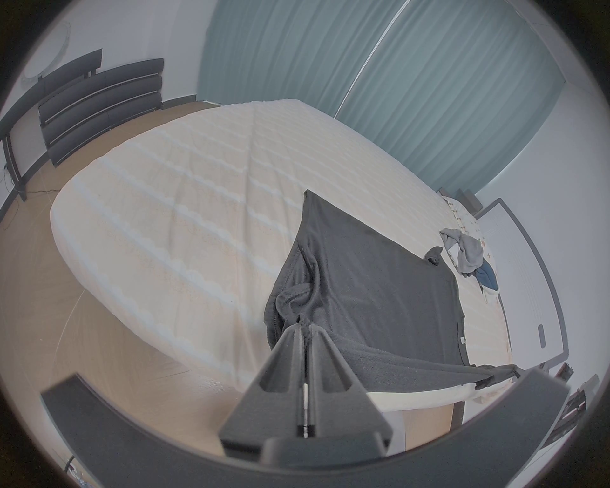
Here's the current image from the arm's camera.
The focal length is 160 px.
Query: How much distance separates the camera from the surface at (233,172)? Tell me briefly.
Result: The surface at (233,172) sits 0.314 meters from the camera.
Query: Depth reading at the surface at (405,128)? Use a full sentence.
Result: The surface at (405,128) appears at a camera distance of 1.144 meters.
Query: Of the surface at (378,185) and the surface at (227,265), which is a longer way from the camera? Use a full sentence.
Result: Seen from the camera, of the surface at (378,185) and the surface at (227,265) the further one is the surface at (378,185).
